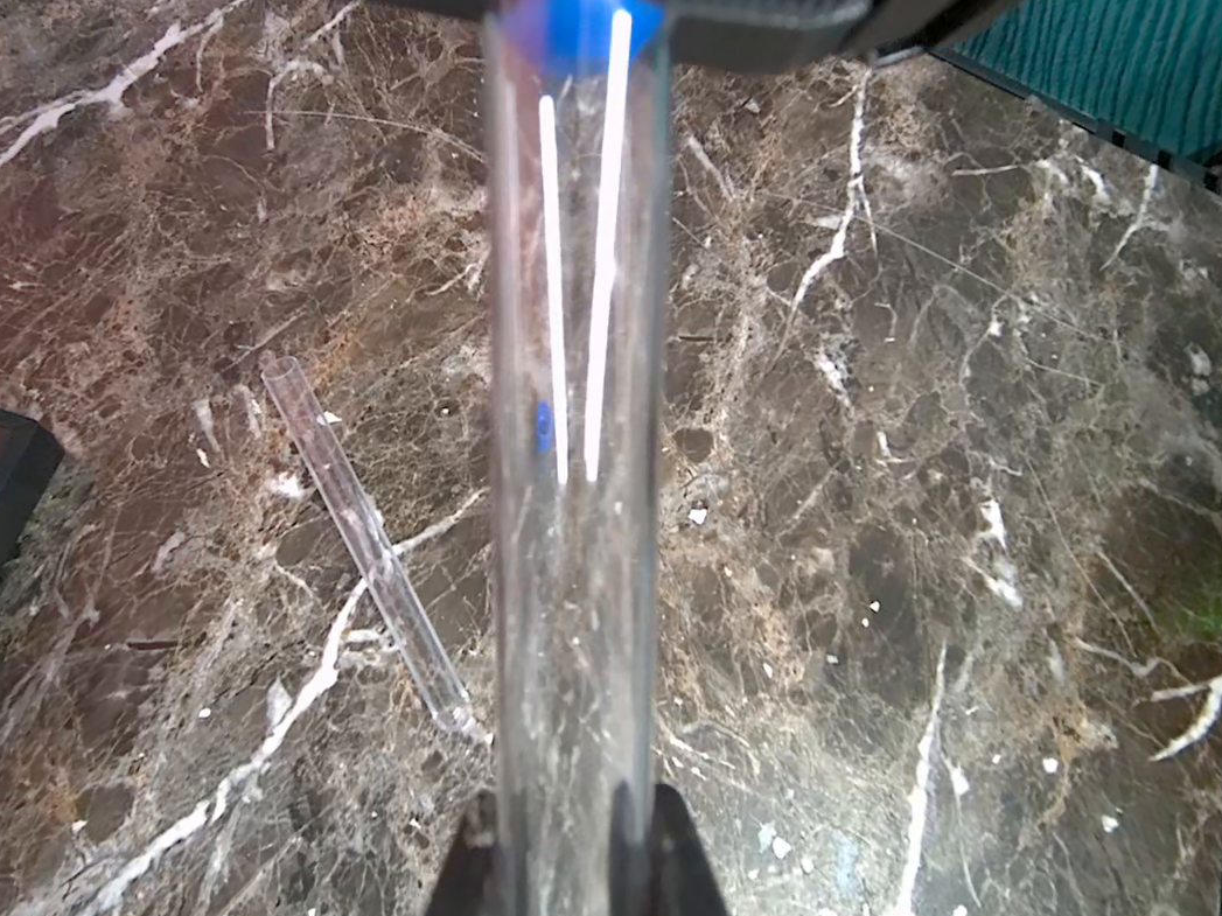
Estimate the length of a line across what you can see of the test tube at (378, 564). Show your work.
True size: about 16.4 cm
Endpoints: (275, 356), (466, 739)
Size in the image = sqrt((466 - 275)^2 + (739 - 356)^2) = 428 px
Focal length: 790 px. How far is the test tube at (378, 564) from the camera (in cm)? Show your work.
Depth = focal length * true size / size in the image = 790 * 16.4 / 428 = 30.3 cm
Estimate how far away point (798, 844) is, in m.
0.283
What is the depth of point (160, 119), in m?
0.377
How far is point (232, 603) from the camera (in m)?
0.291
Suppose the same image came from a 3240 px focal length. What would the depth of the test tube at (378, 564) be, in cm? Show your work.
Depth = focal length * true size / size in the image = 3240 * 16.4 / 428 = 124.1 cm
